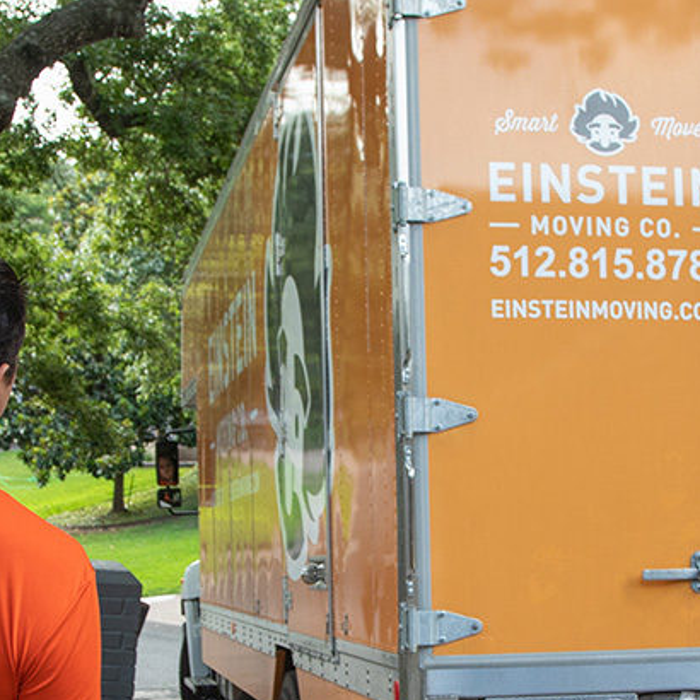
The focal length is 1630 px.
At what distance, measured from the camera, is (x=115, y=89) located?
1546cm

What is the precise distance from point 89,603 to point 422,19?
3305 mm

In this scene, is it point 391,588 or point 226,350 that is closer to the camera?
point 391,588

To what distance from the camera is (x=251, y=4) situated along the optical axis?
17.7 m

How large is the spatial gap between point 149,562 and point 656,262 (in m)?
31.8

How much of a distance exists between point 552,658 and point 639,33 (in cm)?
202

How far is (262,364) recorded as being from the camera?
8.19 metres

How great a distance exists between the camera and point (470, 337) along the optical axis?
5.10 m

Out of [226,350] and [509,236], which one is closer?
[509,236]

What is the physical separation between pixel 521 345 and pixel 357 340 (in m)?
0.79

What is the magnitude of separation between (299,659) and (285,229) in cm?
192

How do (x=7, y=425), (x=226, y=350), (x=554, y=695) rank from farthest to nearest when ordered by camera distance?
(x=7, y=425)
(x=226, y=350)
(x=554, y=695)

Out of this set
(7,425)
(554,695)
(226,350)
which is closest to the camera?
(554,695)

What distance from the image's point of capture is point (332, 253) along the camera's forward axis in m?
6.25

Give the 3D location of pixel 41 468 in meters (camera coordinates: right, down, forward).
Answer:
(-9.06, 3.52, 48.41)

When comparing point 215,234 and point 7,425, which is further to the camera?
point 7,425

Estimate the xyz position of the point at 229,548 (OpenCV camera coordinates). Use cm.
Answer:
(-72, 119, 972)

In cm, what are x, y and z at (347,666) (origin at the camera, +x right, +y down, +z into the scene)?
(-1, 117, 596)

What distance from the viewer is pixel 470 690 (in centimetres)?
495

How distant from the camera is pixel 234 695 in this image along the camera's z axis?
434 inches

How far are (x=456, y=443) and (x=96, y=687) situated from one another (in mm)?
2876

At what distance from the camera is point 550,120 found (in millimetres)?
5223

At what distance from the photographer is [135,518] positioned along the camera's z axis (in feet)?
162
